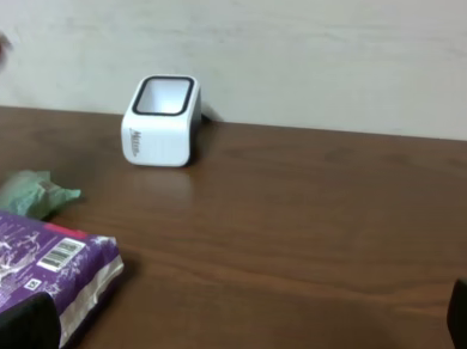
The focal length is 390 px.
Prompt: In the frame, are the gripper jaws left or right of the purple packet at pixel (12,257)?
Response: Right

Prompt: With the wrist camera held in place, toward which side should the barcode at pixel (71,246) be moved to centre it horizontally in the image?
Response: Right

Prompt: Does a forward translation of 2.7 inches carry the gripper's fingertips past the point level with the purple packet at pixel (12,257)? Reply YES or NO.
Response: NO

